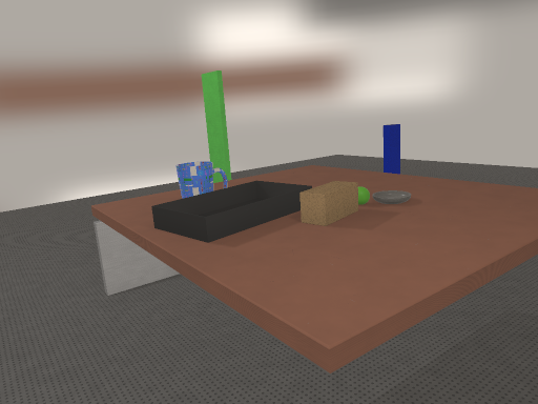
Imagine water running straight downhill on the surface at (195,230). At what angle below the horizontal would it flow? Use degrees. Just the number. 90
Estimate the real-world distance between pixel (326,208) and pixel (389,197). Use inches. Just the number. 10.0
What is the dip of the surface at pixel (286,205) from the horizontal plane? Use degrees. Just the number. 90
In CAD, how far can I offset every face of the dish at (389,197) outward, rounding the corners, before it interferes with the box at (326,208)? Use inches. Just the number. 2.6
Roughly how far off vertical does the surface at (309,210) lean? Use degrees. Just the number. 0
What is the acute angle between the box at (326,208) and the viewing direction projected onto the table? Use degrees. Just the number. 41
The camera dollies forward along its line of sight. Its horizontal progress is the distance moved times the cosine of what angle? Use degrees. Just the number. 13
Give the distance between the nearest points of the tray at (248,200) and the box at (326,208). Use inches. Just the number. 2.2
